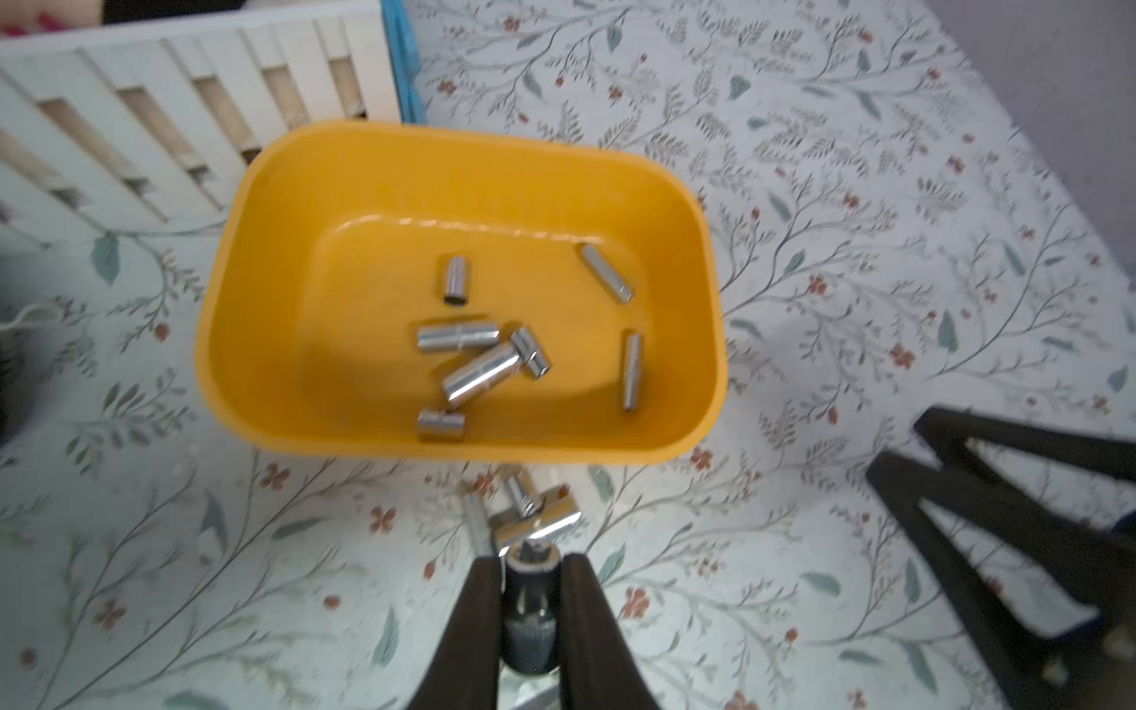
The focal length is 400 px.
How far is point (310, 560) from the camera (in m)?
0.206
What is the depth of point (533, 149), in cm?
22.2
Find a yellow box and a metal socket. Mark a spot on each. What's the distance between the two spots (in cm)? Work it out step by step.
Yellow box: pixel (361, 203), depth: about 25.1 cm
Metal socket: pixel (605, 272), depth: about 26.4 cm
Difference in the image plane: about 16.0 cm
Depth difference = 26.4 - 25.1 = 1.3 cm
Total distance = sqrt(difference in the image plane^2 + depth difference^2) = sqrt(16.0^2 + 1.3^2) = 16.1 cm
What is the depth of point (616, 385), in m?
0.250
